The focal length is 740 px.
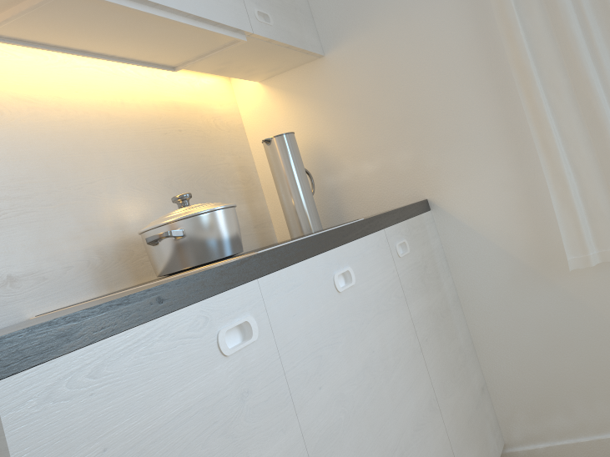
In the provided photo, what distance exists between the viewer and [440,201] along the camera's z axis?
2.55 m

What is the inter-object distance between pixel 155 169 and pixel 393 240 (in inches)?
28.4

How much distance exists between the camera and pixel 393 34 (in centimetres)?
254

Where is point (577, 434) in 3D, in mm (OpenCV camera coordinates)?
(870, 657, 2471)

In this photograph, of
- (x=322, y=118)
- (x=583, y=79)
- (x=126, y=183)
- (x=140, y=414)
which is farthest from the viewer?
(x=322, y=118)

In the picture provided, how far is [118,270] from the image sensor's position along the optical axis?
6.17ft

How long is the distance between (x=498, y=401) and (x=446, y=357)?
46 cm

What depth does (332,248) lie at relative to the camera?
162cm

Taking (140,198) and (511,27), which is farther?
(511,27)

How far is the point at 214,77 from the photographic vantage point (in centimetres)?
267

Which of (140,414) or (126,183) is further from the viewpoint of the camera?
(126,183)

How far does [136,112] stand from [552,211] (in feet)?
4.44

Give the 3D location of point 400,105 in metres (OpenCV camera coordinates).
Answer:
(0.33, -0.43, 2.56)

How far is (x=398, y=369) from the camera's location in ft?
5.89

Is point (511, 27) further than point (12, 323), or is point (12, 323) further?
point (511, 27)

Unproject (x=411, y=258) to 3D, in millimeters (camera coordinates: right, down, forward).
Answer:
(309, 87, 2171)

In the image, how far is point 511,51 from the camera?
234cm

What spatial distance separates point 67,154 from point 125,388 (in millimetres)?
1064

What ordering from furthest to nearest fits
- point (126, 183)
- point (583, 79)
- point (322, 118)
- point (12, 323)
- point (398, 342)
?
point (322, 118), point (583, 79), point (126, 183), point (398, 342), point (12, 323)

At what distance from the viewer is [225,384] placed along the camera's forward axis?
1.09m

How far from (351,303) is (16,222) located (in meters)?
0.76

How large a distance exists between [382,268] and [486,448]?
2.60 feet

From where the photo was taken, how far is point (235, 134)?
8.88ft
